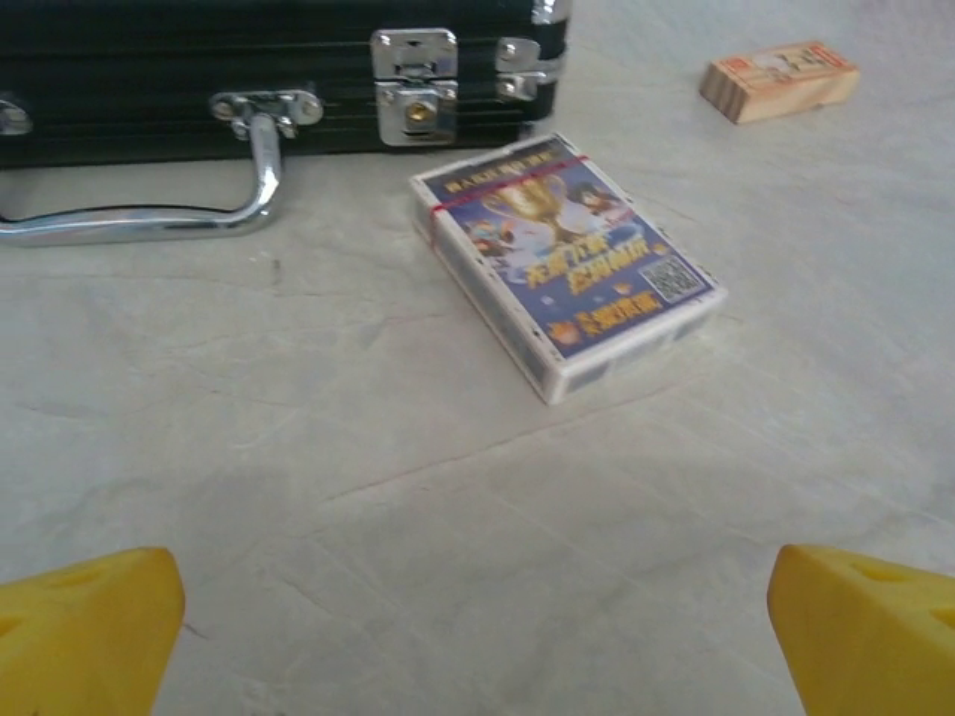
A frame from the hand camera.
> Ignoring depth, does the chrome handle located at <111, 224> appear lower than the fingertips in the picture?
No.
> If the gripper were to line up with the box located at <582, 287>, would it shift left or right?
From what I can see, right.
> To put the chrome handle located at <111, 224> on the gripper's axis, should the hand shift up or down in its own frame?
The gripper should go up.
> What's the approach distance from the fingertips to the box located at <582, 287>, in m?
0.091 m along the approach axis.
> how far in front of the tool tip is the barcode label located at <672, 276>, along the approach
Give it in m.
0.095 m forward.
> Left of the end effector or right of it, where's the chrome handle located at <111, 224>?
I'm going with left.
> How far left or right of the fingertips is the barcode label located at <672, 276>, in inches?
My estimate is 2.3 in to the right.
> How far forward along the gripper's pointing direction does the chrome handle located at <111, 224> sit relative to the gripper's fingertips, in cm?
About 12.4 cm, forward only.
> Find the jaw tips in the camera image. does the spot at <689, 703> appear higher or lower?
The spot at <689, 703> is lower in the camera image.
